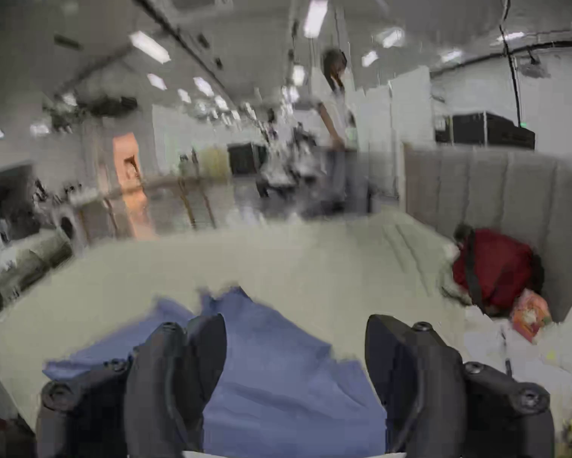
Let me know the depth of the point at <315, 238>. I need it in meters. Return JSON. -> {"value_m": 0.871}
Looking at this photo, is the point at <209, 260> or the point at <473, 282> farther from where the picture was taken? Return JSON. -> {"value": "point at <209, 260>"}
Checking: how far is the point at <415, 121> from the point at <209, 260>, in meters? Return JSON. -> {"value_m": 2.778}
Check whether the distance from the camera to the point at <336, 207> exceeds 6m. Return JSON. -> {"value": false}
